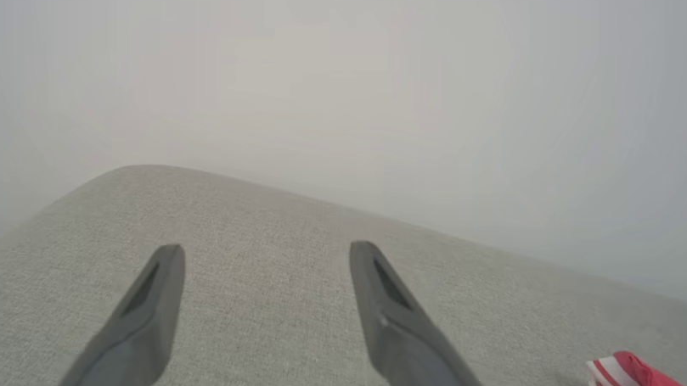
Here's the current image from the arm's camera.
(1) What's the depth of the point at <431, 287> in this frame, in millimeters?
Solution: Maybe 379 millimeters.
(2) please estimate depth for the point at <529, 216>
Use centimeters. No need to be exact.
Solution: 67 centimeters, roughly.
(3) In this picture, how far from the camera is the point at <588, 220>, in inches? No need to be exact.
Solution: 26 inches or so.
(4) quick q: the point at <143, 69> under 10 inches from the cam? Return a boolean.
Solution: False
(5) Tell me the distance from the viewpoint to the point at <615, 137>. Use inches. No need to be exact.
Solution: Close to 24 inches.
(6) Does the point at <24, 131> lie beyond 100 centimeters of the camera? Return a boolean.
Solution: False
